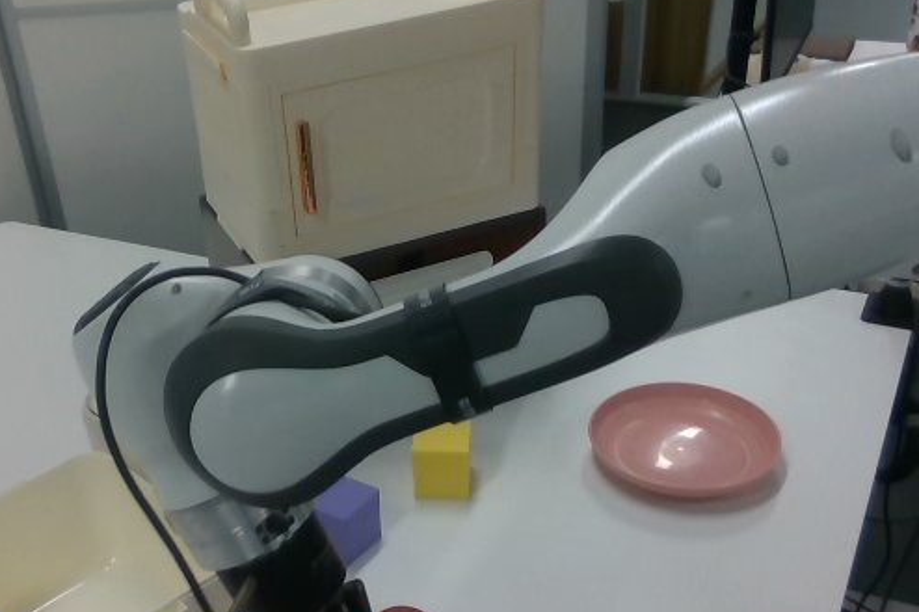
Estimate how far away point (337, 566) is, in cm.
71.4
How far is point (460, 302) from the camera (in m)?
0.53
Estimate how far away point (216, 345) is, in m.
0.55
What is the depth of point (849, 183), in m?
0.52
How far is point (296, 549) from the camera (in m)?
0.69
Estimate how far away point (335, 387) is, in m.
0.54
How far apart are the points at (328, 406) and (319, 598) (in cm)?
20.0
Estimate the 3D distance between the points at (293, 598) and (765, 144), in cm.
37.2
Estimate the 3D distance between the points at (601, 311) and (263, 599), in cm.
29.2
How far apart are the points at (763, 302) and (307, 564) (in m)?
0.31
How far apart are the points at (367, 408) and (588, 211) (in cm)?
14.1
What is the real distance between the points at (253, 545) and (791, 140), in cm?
36.7
